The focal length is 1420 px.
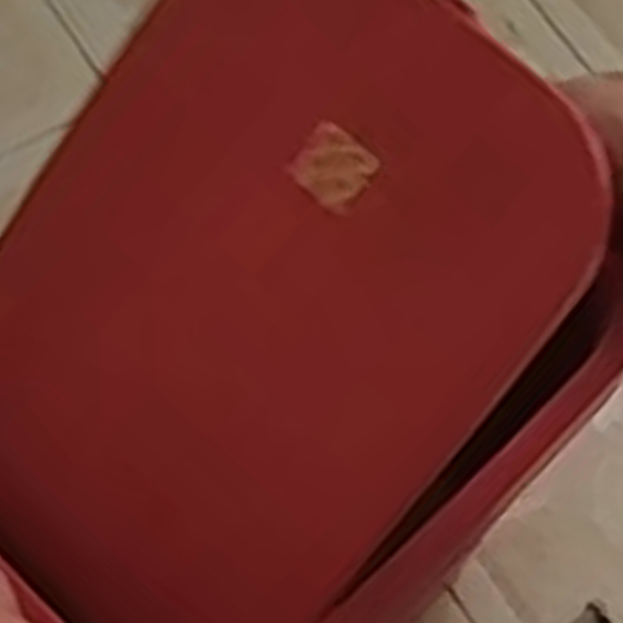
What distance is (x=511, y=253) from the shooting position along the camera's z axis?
1.623 ft

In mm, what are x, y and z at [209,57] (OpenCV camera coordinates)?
(-37, -91, 523)

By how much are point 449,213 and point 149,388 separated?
13.0 cm

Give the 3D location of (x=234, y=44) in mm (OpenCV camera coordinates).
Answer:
(-28, -95, 519)

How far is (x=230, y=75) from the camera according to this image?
0.521m

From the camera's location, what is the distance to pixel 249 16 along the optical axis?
1.692 feet

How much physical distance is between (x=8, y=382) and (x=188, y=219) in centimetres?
9.2

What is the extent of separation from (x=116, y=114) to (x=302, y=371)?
11.6cm

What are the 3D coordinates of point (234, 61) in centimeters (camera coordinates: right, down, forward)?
(-2.8, -8.9, 52.1)

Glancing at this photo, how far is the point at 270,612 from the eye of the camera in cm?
51.7

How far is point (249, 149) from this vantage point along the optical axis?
524mm

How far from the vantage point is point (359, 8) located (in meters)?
0.500

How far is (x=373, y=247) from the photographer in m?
0.514

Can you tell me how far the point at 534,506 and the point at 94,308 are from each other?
1.380 feet

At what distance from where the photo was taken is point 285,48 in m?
0.514

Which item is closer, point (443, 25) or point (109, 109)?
point (443, 25)

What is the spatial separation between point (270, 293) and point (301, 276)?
0.013 meters

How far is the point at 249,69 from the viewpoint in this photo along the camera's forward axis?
0.520 meters
